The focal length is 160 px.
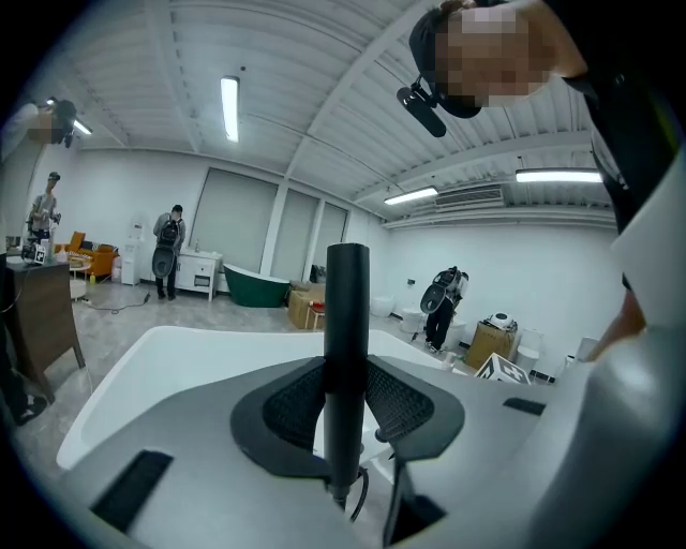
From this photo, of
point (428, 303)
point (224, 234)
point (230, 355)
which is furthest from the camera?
point (224, 234)

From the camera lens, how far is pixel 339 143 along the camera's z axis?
2.08 m

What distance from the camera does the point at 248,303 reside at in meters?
2.64

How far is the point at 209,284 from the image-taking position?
7.799 ft

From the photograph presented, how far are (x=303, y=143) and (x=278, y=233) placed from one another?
192.6 centimetres

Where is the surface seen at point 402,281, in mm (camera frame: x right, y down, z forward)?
(1636, 128, 4230)

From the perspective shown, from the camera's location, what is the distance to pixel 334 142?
207.1cm

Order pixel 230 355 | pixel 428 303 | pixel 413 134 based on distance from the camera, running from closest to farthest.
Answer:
pixel 230 355, pixel 413 134, pixel 428 303

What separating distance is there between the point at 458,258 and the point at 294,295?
335.2 cm

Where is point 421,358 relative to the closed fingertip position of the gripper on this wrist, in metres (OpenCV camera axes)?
(0.508, 0.477, 0.813)

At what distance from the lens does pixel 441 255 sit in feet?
11.02

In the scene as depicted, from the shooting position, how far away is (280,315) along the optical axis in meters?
2.66

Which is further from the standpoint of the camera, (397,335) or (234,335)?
(397,335)

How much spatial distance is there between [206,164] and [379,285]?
5.30m

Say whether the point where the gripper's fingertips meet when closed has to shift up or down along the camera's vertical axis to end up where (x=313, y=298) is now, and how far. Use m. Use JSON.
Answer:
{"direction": "down", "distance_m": 0.275}

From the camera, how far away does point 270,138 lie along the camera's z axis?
2079mm

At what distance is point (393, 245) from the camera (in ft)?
15.07

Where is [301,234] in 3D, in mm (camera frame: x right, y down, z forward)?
(-936, -990, 3649)

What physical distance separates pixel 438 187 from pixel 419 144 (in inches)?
44.86

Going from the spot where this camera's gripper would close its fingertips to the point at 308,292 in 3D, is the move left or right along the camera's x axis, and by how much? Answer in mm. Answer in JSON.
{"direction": "left", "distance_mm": 611}

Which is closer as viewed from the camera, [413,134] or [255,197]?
[413,134]

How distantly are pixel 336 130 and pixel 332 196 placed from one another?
77.31 inches

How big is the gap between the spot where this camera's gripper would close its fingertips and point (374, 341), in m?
1.21

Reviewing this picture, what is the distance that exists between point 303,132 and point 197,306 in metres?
3.10

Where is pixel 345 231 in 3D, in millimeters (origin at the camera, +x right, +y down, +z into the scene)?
(96, -1192, 4128)

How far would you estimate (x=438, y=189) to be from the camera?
2.57 meters
